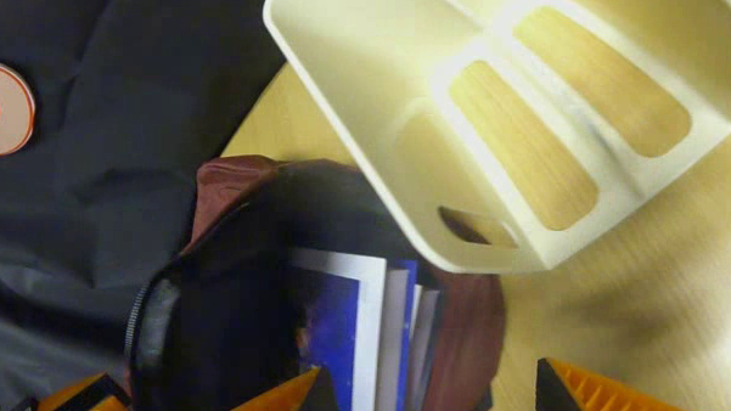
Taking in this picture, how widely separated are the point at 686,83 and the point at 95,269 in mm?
983

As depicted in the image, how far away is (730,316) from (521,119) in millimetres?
219

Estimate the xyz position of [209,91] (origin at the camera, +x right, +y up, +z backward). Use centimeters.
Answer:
(-24.7, 19.9, -55.5)

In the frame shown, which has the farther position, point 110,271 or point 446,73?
point 110,271

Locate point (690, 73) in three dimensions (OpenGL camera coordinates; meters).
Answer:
(0.208, 0.102, -0.176)

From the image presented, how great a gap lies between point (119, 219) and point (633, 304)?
817 mm

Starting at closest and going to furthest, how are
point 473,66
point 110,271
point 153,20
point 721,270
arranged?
point 721,270
point 473,66
point 153,20
point 110,271

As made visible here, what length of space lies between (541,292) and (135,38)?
55.5 centimetres

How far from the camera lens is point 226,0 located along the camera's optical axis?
422 millimetres

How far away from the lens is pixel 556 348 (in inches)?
8.85

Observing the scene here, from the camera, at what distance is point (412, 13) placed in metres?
0.262

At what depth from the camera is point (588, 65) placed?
0.237m

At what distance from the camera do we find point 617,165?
0.217 metres

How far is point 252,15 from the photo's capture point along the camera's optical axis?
1.526 feet

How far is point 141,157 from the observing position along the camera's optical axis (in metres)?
0.606

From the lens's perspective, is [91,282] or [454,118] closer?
[454,118]

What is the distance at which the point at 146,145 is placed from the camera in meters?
0.586

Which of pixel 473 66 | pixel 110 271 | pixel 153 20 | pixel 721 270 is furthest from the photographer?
pixel 110 271

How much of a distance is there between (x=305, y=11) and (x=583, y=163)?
0.220 meters

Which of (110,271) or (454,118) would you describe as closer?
(454,118)

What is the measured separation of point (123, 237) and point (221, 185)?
1.548 ft

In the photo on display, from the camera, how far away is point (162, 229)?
711 millimetres

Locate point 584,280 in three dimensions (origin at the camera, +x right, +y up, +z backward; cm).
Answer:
(14.1, -5.6, -22.2)
